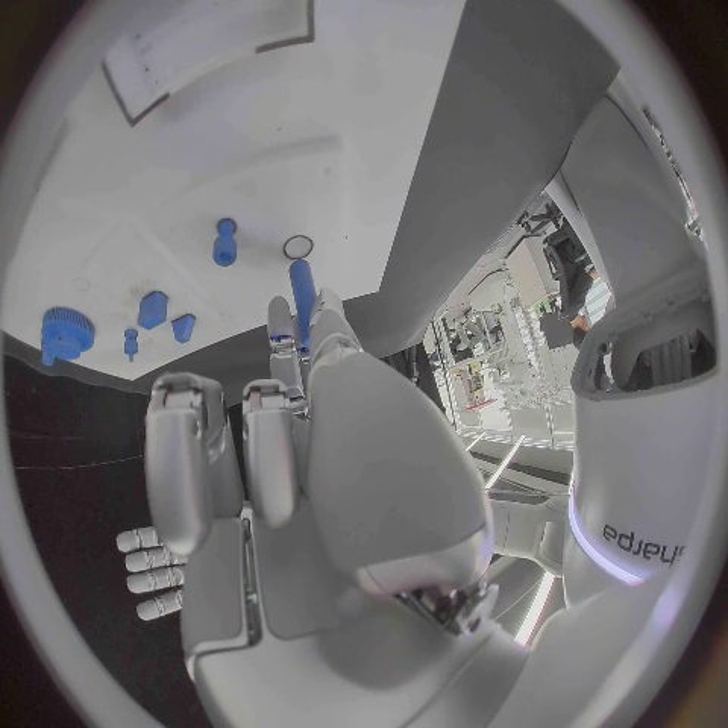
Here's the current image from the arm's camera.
true distance the surface at (436, 155) to the surface at (320, 163):
3.0 inches.
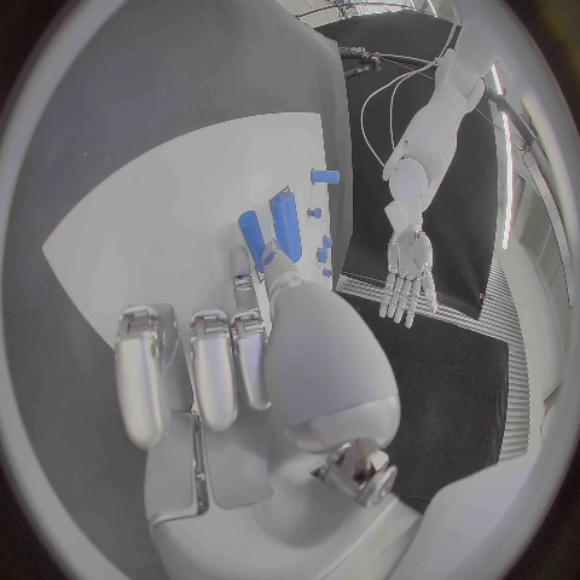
true distance the surface at (357, 199) to the surface at (311, 247):
26.5 inches.
